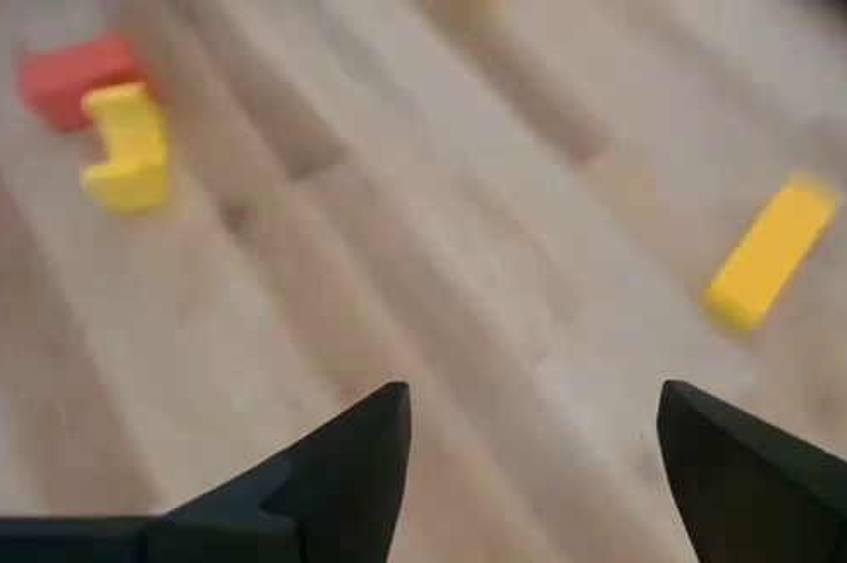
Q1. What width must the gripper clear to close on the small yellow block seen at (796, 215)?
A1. 3 cm

